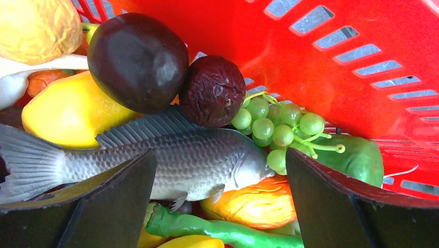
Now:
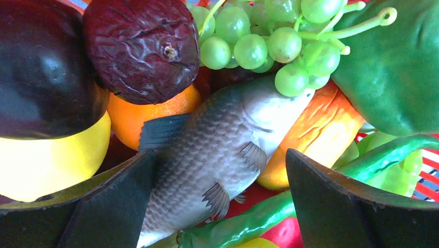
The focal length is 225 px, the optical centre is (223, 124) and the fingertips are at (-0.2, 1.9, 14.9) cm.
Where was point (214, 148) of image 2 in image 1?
[206, 174]
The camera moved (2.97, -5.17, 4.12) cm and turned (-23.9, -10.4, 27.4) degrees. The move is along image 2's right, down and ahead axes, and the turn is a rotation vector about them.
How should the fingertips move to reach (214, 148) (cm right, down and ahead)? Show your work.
In image 1: (206, 174)
Lens distortion: small
Corrected for the turn = (206, 174) rotated by (23.9, 10.4, -27.4) degrees = (249, 74)
Disparity in y = 74 - 148 = -74 px
Pixels from centre = 74 - 124 = -50 px
Depth = (focal length · move down - pixels from centre · move ahead) / disparity = (225 · (-5.17) - (-50) · 4.12) / (-74) = (-1163.25 - (-206)) / (-74) = -957.25 / (-74) = 12.9 cm
Right of the camera = (x - centre x) · depth / focal length = (214 - 223) · 12.9 / 225 = -0.5 cm
Down from the camera = (y - centre y) · depth / focal length = (148 - 124) · 12.9 / 225 = 1.4 cm
Offset = (right, down, depth) - fingertips = (-0.5, 1.4, 12.9) - (-0.2, 1.9, 14.9) = (-0.3, -0.5, -2.0) cm
If I closed now, would that point be between the fingertips? no
